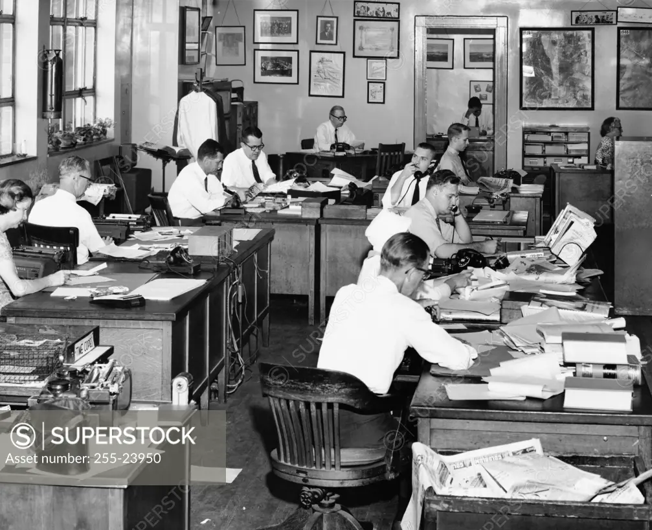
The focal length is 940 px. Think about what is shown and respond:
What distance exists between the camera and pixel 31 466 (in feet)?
8.96

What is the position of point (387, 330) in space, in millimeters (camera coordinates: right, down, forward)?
(235, 249, 3578)

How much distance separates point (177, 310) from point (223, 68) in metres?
10.6

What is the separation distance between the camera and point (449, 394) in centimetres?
319

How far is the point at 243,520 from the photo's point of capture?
4.08m

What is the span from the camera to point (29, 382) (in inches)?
124

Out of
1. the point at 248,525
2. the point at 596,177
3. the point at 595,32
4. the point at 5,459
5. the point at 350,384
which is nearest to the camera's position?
the point at 5,459

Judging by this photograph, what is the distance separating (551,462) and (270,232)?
160 inches

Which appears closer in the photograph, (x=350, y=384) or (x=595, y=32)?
(x=350, y=384)

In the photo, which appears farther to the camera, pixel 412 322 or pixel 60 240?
pixel 60 240

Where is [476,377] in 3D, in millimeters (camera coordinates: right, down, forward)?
(548, 410, 3419)

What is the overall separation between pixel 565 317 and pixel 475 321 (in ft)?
1.41

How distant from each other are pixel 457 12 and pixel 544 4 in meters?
1.26

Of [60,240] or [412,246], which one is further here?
[60,240]

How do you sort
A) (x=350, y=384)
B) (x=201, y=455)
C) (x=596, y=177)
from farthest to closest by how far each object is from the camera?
(x=596, y=177) → (x=201, y=455) → (x=350, y=384)

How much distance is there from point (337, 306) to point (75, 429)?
140 cm

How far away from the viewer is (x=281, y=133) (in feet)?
47.1

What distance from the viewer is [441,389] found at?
3296mm

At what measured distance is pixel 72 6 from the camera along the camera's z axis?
33.5 feet

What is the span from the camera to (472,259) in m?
5.11

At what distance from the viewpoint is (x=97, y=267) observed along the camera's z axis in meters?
5.23

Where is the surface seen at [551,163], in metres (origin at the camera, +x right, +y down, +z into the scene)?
(3.28, -1.47, 13.59)

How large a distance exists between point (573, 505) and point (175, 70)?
970 centimetres
